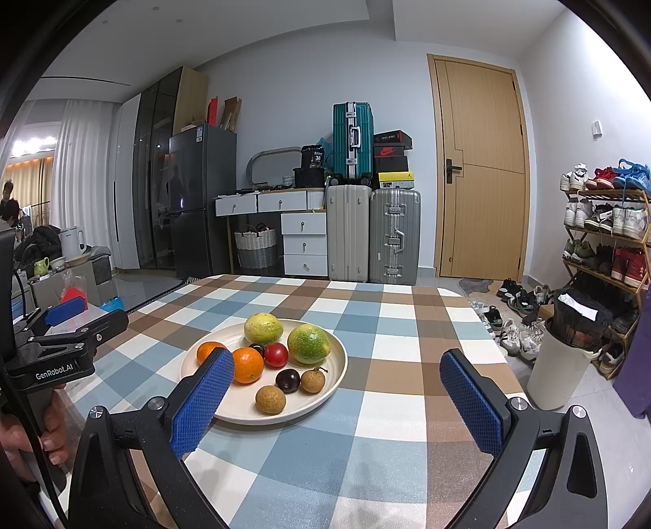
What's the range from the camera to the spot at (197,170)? 70.6in
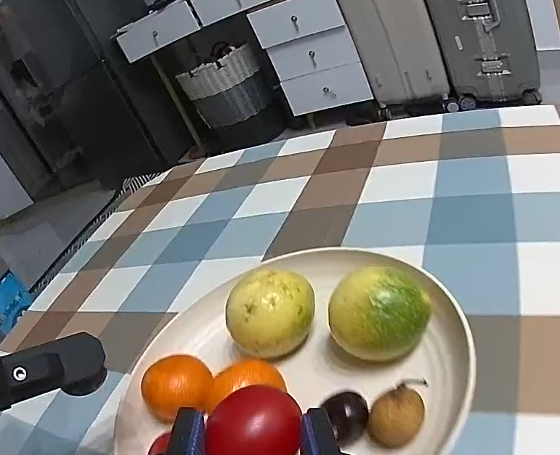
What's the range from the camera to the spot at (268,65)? 74.2in
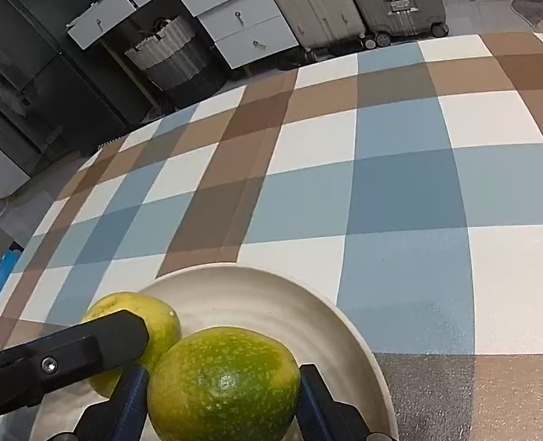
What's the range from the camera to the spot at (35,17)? 55.6in
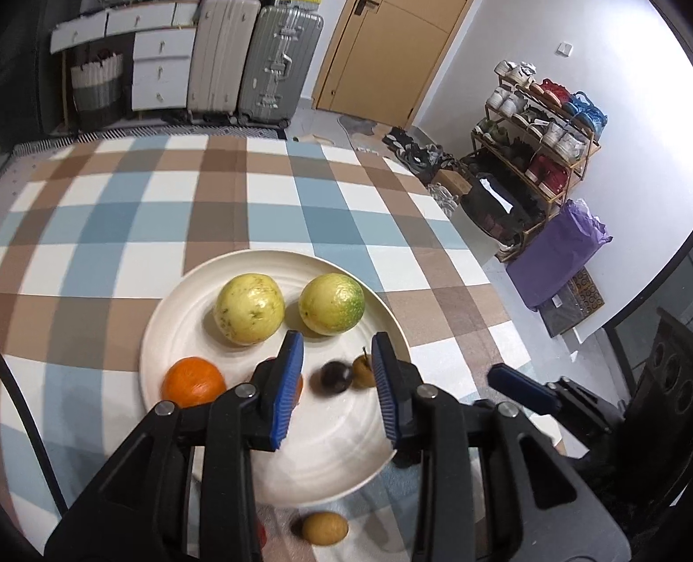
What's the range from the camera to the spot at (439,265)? 13.6in
